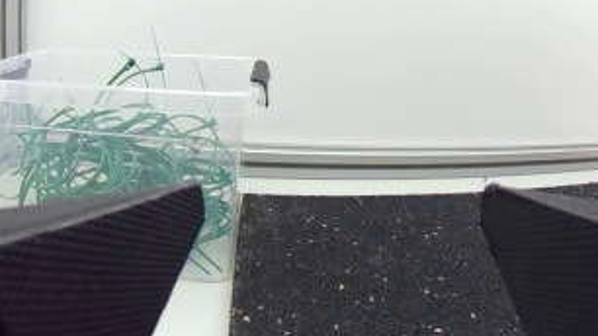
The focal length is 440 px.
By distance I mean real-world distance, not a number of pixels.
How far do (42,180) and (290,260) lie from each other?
0.24 metres

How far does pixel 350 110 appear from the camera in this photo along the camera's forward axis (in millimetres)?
633

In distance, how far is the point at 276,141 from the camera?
65.2cm

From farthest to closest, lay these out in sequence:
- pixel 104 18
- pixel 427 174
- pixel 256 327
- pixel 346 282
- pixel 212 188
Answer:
pixel 104 18 > pixel 427 174 > pixel 212 188 > pixel 346 282 > pixel 256 327

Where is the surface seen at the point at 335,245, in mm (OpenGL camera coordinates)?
(30, -67, -375)

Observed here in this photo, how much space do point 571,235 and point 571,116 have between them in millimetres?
675

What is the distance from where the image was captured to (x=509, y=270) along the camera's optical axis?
88 mm

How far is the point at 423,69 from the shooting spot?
599mm

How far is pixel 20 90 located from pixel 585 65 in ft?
2.43

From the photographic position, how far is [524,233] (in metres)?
0.08

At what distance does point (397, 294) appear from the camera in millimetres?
303

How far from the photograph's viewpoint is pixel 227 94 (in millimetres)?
316

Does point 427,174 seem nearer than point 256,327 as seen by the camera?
No

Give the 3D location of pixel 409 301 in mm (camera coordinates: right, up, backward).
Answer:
(74, -96, -294)

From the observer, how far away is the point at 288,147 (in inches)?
24.12

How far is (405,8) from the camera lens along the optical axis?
0.56 meters

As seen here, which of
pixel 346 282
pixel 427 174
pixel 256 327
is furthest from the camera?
pixel 427 174

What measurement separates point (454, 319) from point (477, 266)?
0.06 m

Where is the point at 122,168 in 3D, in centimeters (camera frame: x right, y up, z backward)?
(-15.3, -0.6, -36.6)

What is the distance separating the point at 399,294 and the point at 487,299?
0.205 feet

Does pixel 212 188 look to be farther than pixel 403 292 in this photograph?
Yes

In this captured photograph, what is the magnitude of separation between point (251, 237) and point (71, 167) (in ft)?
0.57

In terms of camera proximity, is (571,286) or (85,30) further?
(85,30)
